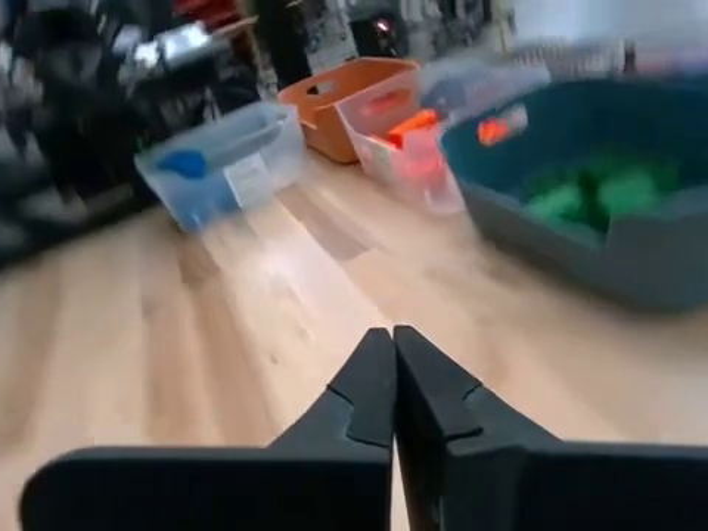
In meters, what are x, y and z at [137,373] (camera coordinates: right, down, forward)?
(-0.158, 0.079, 0.342)

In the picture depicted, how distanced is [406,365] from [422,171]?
35.7 cm

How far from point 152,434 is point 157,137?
52.4cm

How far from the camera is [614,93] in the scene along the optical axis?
1.179 feet

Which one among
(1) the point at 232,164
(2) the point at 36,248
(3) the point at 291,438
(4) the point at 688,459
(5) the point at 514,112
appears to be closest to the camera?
(4) the point at 688,459

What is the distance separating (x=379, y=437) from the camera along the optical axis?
0.061 metres

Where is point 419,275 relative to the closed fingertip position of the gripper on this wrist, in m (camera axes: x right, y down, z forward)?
(0.040, -0.012, 0.238)

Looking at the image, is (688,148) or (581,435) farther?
(688,148)

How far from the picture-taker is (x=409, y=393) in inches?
3.10

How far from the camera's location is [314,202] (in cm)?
49.4

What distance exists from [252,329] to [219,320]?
0.124ft

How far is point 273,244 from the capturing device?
0.446 meters

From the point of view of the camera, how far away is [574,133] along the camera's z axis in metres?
0.400

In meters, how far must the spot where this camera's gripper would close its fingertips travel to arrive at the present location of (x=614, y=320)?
0.207

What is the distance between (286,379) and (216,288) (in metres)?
0.147

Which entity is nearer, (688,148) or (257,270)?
(688,148)

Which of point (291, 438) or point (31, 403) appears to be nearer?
point (291, 438)

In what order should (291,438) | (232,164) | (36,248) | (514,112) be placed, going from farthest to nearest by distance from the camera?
(36,248) → (232,164) → (514,112) → (291,438)

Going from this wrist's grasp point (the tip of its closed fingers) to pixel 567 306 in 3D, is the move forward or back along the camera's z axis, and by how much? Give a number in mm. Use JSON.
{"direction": "forward", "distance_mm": 173}

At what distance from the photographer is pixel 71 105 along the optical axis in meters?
0.484

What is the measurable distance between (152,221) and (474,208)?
0.409 meters

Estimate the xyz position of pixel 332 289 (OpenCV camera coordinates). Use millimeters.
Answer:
(-17, 18, 361)

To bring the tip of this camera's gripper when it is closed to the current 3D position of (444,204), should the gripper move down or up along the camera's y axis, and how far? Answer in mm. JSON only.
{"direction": "up", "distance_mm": 72}

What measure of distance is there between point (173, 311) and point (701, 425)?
357mm

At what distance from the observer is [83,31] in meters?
0.485

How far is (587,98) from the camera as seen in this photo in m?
0.380

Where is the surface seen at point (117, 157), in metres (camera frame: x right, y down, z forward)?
(-0.332, -0.152, 0.656)
